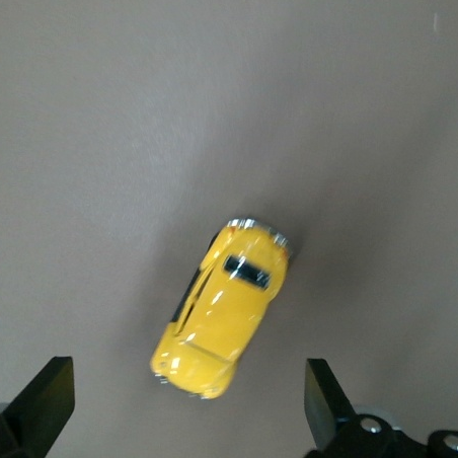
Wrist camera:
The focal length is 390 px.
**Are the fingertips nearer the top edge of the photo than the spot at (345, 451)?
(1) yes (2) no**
1

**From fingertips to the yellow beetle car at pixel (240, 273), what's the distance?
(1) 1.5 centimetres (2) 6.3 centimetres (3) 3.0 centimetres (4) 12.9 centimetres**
2

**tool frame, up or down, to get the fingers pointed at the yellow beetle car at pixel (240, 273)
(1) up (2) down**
1

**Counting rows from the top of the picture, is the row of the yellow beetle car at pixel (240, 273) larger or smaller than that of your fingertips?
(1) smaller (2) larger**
1

